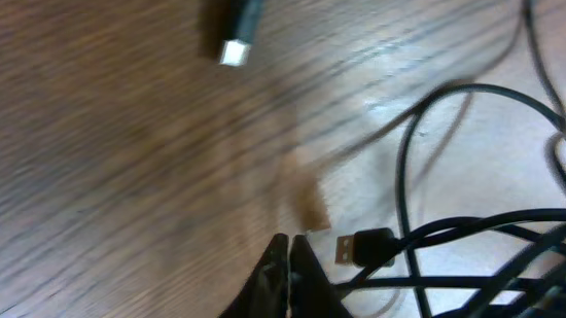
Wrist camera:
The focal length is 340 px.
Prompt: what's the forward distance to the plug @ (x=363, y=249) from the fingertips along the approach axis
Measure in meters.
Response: 0.045

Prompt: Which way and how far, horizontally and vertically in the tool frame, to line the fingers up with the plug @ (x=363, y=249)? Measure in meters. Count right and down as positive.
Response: [0.032, 0.044]

